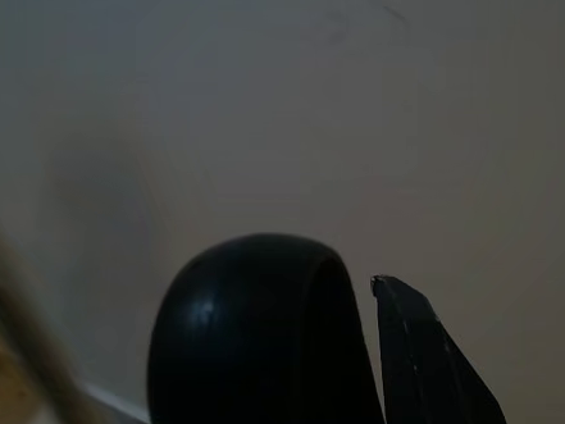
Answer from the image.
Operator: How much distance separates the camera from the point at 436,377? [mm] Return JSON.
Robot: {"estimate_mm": 75}
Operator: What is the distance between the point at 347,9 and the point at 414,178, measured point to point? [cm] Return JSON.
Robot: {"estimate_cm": 10.8}
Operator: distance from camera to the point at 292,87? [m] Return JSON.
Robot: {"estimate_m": 0.328}
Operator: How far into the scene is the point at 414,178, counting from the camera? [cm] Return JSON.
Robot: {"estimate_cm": 31.8}
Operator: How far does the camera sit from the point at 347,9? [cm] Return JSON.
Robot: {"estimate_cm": 28.2}
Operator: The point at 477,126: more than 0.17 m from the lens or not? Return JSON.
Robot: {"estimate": true}
